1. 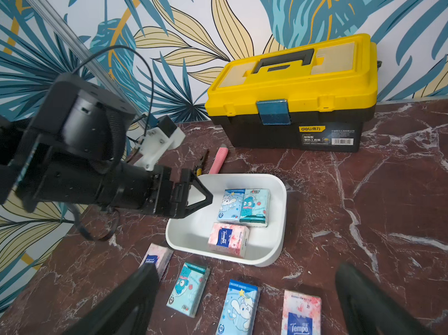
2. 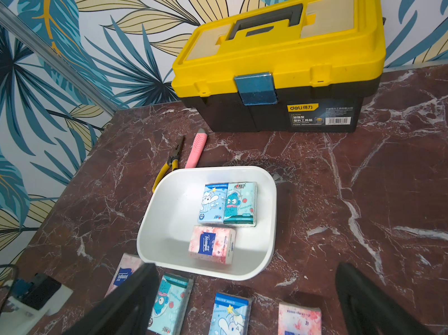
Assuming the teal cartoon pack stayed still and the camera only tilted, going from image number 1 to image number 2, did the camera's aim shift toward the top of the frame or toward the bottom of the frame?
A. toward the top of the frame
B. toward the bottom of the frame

B. toward the bottom of the frame

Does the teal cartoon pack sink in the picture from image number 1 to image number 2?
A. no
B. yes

A. no

